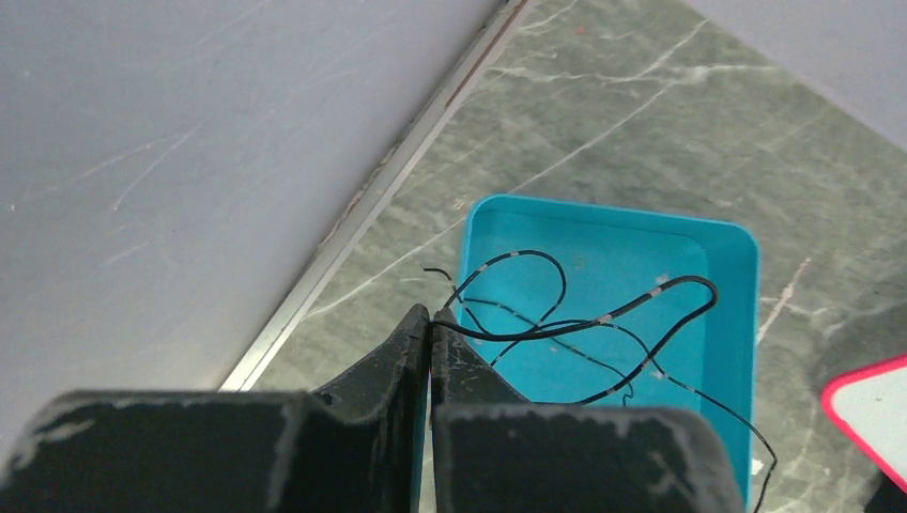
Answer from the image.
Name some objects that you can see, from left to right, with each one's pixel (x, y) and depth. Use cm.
1. blue plastic tray: [610, 257], 33.4 cm
2. white board with red edge: [869, 404], 28.9 cm

